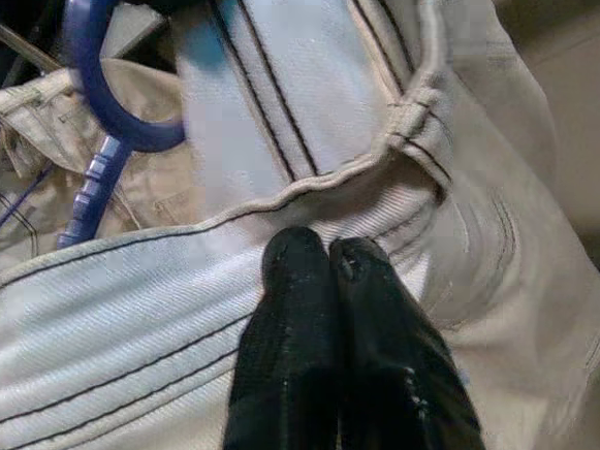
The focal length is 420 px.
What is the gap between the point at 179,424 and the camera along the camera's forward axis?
3.55 inches

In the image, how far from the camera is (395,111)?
0.102 m

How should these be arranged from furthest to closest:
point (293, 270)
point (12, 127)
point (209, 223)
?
point (12, 127) > point (209, 223) > point (293, 270)

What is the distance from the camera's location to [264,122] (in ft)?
0.334

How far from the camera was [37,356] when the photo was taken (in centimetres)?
7.9

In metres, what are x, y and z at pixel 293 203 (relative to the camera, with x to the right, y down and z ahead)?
(-0.002, -0.005, 0.105)

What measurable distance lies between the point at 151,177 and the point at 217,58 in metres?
0.470

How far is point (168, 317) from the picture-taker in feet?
0.309

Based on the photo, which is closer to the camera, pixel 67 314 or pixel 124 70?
pixel 67 314

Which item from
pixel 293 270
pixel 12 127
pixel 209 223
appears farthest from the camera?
pixel 12 127

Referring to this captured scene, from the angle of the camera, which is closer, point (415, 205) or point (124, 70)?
point (415, 205)

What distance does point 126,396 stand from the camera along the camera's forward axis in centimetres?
8.8

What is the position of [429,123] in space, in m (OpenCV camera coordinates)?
(0.031, -0.024, 0.099)

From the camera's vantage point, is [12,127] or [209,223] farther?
[12,127]

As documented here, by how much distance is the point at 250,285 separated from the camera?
102mm

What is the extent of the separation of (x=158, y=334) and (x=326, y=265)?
42 mm

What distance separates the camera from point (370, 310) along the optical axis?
0.066 metres

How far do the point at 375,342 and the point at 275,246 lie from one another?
0.032 meters

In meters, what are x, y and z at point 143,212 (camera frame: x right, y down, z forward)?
(-0.203, -0.016, 0.534)

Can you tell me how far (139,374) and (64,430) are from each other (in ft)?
0.055

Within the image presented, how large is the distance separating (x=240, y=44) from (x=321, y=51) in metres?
0.021

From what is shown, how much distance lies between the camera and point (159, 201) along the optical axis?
21.62 inches
